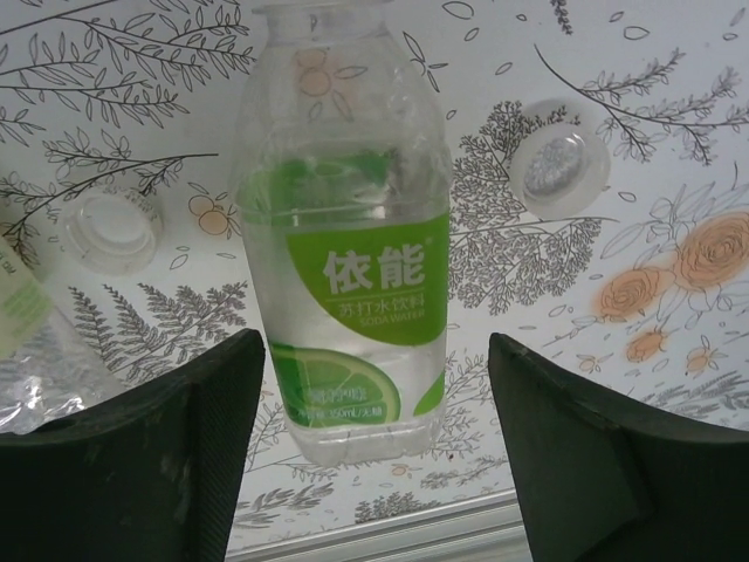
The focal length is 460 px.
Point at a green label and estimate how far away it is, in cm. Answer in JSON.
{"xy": [348, 251], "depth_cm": 11.4}
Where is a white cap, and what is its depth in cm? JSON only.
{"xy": [111, 230], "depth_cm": 15.3}
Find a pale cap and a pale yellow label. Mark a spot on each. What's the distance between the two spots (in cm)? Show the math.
Pale cap: pixel (561, 175), depth ≈ 17.1 cm
Pale yellow label: pixel (21, 340), depth ≈ 13.9 cm
Gap in the image plane ≈ 18.8 cm
Depth gap = 17.1 − 13.9 = 3.2 cm
Straight-line distance = √(gap in the image plane² + depth gap²) = √(18.8² + 3.2²) = 19.1 cm
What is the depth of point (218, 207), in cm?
16.3
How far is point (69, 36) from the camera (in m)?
0.130
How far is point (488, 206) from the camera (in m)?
0.175
